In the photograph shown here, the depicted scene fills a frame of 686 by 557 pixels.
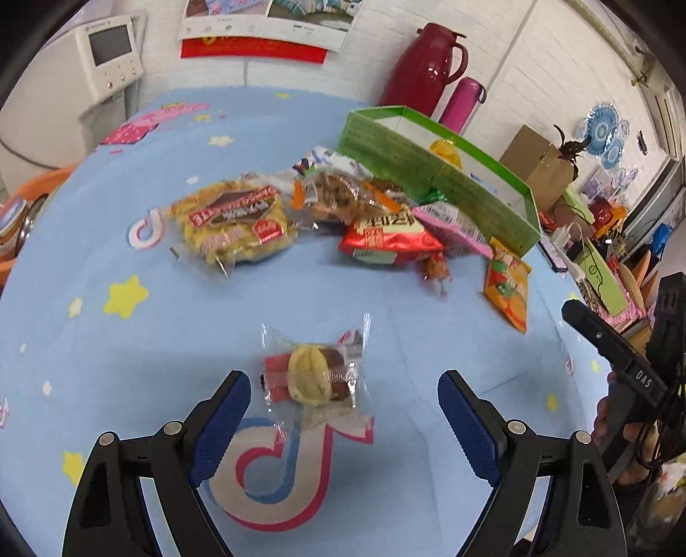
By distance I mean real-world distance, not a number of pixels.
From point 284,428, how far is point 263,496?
1.70 inches

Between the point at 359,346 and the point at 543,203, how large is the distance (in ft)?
3.304

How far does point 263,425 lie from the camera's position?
0.434ft

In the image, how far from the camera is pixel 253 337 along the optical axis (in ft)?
0.519

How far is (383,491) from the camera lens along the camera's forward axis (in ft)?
0.417

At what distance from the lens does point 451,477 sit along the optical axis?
0.141 meters

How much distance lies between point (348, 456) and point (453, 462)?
0.077 meters

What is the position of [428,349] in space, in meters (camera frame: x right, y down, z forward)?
(0.064, 0.036, 0.191)

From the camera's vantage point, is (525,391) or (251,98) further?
(251,98)

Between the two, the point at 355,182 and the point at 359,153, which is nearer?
the point at 355,182

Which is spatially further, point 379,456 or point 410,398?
point 410,398

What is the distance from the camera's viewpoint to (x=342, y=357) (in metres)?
0.135

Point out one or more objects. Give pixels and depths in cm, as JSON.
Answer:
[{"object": "little cake", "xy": [315, 377], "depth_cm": 13.0}]

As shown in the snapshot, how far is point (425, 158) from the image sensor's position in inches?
10.03

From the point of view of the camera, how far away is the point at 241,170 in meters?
0.246

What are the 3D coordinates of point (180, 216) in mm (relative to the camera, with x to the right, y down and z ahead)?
(-117, -61, 156)

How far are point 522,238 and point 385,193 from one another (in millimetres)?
170

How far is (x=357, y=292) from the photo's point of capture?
0.655 feet
